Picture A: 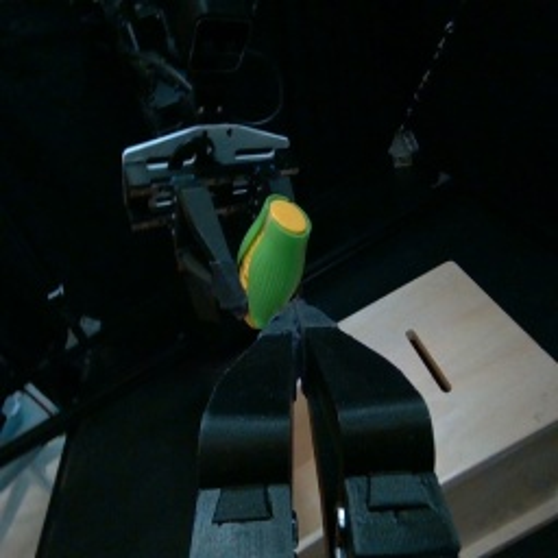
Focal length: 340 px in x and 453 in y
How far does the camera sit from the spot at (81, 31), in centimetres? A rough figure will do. I'd estimate 55 centimetres.
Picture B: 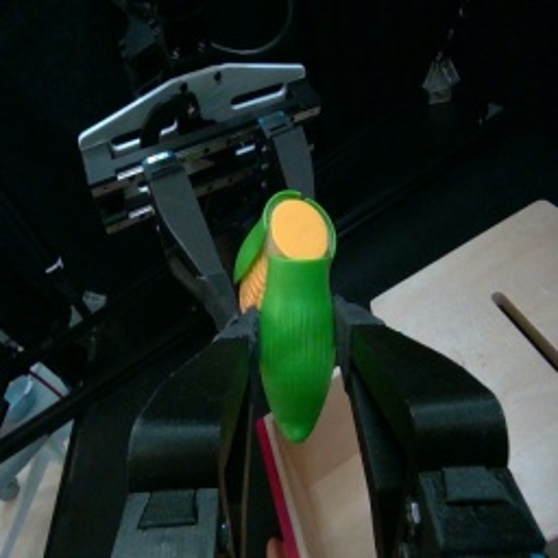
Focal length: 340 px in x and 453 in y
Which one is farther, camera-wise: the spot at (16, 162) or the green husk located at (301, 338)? Farther: the spot at (16, 162)
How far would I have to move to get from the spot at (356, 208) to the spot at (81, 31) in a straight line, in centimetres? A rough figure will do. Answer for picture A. I'd say 53 centimetres.
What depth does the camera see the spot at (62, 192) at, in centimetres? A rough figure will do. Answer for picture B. That's 58 centimetres.
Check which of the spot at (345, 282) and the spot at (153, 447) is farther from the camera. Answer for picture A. The spot at (345, 282), by depth.
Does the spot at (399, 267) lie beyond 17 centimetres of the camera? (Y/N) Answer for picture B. Y
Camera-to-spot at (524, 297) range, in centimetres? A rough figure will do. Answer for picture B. It's about 22 centimetres away.
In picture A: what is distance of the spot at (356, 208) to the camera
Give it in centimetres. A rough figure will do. Looks like 68 centimetres.
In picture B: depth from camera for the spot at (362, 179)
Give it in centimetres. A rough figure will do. Maybe 58 centimetres.
